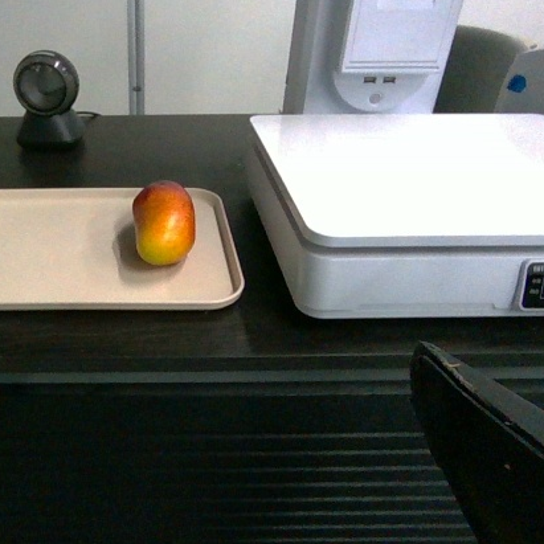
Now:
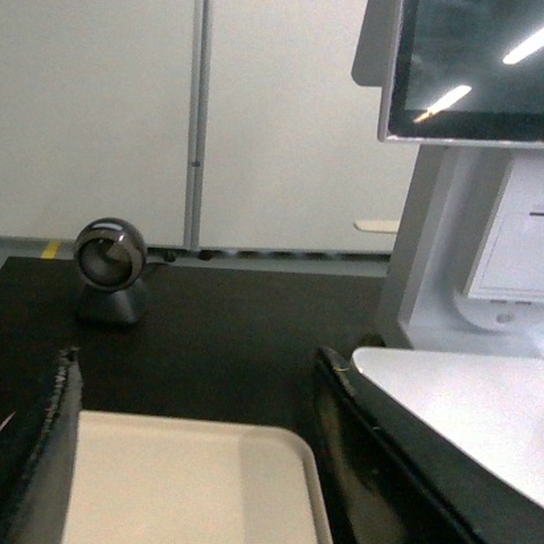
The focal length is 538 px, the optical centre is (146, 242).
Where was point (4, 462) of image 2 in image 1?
on the gripper
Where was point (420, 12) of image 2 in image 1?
out of view
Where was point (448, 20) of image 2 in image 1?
out of view
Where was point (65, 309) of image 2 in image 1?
[9, 143]
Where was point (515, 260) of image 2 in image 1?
[377, 33]
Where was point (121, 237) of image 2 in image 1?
[56, 63]
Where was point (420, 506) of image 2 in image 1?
on the gripper
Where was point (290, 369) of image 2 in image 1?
[207, 163]
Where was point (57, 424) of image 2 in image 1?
on the gripper
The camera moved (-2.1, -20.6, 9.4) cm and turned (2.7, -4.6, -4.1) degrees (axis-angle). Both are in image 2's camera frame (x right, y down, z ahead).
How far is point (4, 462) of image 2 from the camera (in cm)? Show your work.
Same point in image 1: it moves with the camera, so can't triangulate
Depth by eye ≈ 7.2 cm
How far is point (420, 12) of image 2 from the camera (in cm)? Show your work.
Same point in image 1: out of view, so can't triangulate
Depth by eye ≈ 40.6 cm
